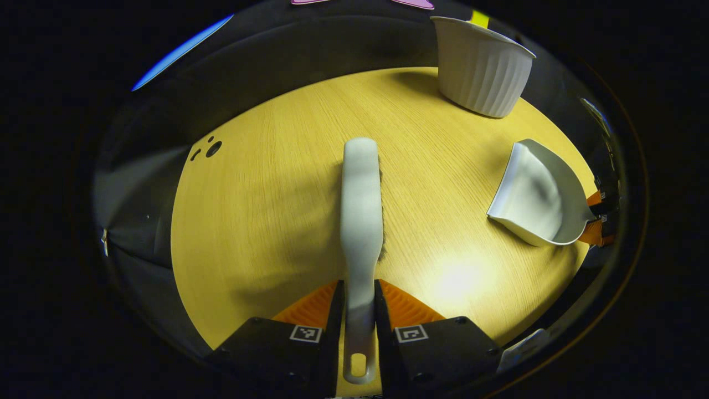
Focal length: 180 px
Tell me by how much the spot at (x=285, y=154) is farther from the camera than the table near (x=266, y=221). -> 0.050 meters
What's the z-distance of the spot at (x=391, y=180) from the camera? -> 0.224 meters
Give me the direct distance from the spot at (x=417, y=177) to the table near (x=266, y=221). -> 0.216 meters
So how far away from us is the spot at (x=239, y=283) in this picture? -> 0.185 meters
